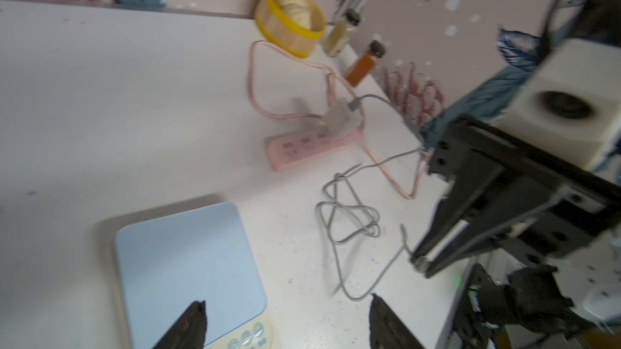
**Question:** which direction should the gripper slide sideways so it gets closer to the white charger cube at <340, 120>?
**Answer:** right

**Question:** Would the gripper's fingertips need to travel more than 0.14 m in a straight line to reach the pink power strip at <309, 147>? (yes/no)
**Answer:** yes

